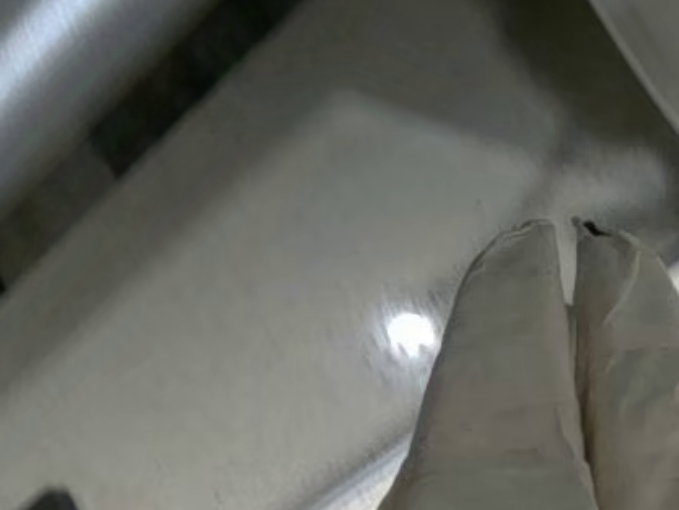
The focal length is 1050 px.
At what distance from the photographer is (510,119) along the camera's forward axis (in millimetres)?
366

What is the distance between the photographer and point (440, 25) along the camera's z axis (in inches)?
14.94

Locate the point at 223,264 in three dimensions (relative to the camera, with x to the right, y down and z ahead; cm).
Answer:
(-4.5, 0.5, 43.6)

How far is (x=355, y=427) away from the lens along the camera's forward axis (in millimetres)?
405

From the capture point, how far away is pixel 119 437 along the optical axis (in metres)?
0.47

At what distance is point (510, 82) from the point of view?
1.200 ft

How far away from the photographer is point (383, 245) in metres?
0.40

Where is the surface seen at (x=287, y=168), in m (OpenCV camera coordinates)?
(-0.019, -0.033, 0.417)

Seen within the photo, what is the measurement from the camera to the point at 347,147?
15.83 inches

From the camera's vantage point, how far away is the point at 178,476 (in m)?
0.45

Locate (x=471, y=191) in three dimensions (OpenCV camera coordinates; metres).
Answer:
(0.048, -0.022, 0.375)

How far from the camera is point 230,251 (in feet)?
1.42
